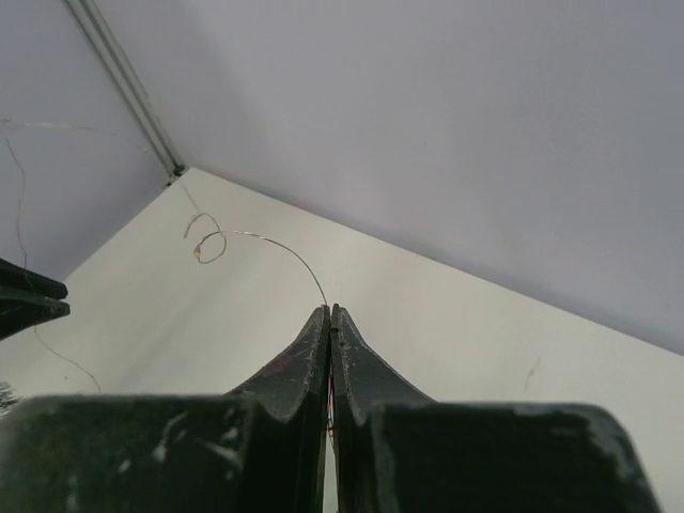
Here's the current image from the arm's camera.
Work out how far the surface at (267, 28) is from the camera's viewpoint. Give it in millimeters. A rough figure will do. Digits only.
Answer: 481
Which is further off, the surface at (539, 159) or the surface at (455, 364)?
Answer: surface at (455, 364)
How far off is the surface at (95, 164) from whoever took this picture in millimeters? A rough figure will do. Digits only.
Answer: 734
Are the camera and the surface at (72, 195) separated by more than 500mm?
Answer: Yes.
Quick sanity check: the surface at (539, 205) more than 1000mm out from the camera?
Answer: No.
